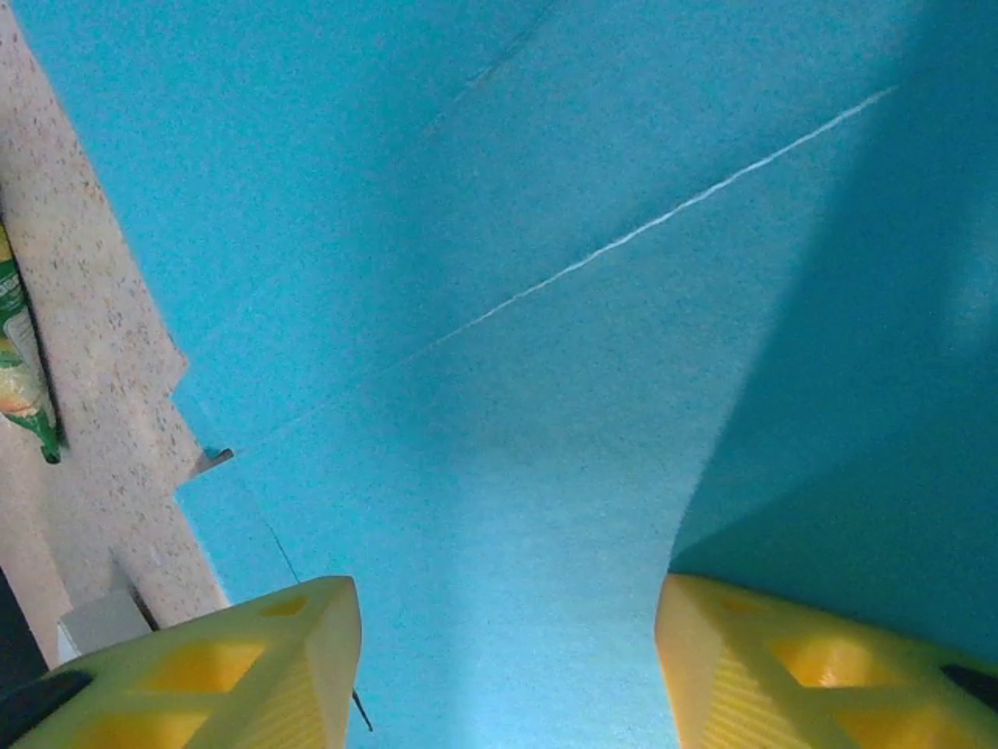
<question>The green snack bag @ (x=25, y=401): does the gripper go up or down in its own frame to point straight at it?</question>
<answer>down</answer>
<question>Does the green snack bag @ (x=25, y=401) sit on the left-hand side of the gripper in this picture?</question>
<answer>yes</answer>
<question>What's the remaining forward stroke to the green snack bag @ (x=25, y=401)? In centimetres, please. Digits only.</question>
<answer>16.7</answer>
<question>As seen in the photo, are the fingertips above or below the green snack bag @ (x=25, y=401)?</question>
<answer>below</answer>
